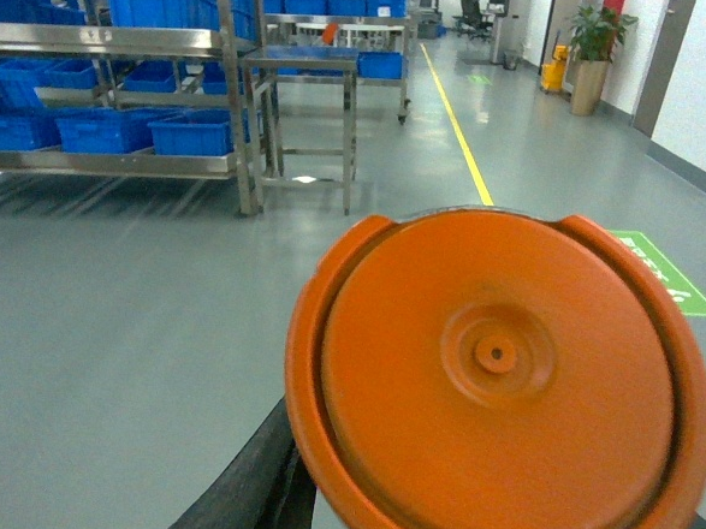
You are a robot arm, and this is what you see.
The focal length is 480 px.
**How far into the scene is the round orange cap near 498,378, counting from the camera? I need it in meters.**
roughly 0.068 meters

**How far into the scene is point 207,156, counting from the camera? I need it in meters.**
roughly 2.287 meters

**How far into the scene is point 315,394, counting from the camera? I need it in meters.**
roughly 0.069 meters

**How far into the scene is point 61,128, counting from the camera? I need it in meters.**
roughly 2.313 meters

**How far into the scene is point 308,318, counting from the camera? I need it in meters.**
roughly 0.071 meters

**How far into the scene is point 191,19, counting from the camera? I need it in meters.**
roughly 2.054 meters

